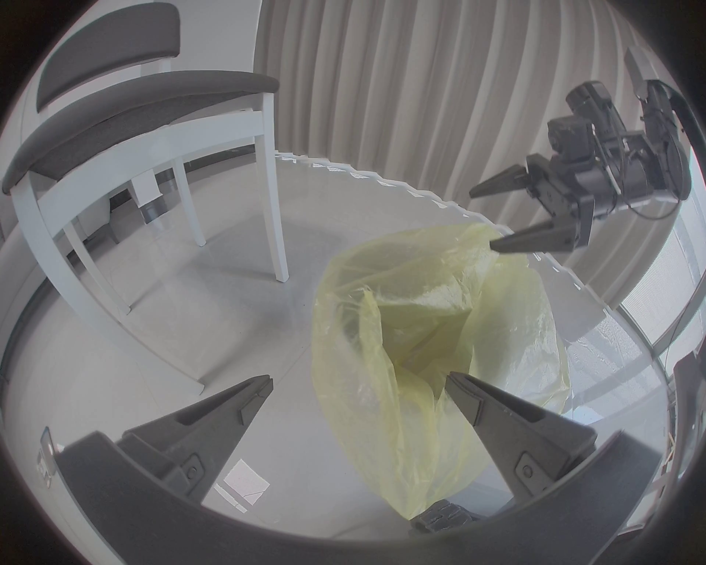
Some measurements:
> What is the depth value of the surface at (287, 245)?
24.2 inches
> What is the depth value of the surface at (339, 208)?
33.0 inches
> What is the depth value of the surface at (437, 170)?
40.5 inches
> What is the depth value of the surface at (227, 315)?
16.1 inches
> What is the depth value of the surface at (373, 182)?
45.8 inches
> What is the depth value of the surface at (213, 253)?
21.3 inches
